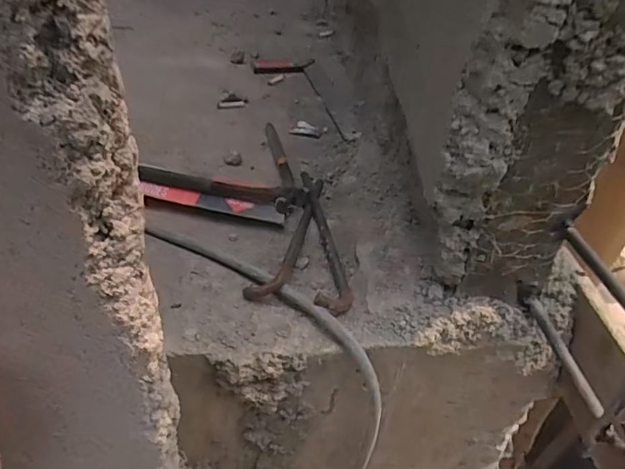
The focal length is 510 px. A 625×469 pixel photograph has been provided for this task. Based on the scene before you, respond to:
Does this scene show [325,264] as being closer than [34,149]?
No

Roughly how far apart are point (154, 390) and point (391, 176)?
388 mm

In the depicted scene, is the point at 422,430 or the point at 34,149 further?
the point at 422,430

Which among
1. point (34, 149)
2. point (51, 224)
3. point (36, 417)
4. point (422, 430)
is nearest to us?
point (34, 149)

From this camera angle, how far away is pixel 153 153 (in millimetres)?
663

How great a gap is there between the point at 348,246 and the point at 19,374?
13.59 inches

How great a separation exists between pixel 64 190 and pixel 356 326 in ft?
1.051

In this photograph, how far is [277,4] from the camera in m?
1.239

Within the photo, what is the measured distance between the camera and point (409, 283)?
47.0 centimetres

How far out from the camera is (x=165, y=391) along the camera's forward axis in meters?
0.279

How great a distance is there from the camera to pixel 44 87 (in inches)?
6.55

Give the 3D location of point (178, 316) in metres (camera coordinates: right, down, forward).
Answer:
(-0.121, 0.074, 0.456)

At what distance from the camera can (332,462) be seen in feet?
1.876

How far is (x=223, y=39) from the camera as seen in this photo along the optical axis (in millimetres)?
1026

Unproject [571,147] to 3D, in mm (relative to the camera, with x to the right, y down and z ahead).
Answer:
(184, -62, 364)

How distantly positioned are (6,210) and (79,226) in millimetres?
26

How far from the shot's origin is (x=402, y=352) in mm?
452

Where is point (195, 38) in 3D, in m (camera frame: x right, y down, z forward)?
(-0.235, -0.395, 1.016)

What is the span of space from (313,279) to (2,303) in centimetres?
31.9

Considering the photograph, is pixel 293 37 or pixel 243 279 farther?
pixel 293 37

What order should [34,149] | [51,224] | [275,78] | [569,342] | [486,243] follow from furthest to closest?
1. [275,78]
2. [569,342]
3. [486,243]
4. [51,224]
5. [34,149]

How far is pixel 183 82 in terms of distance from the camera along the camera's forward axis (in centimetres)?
82.6

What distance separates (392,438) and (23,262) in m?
0.453
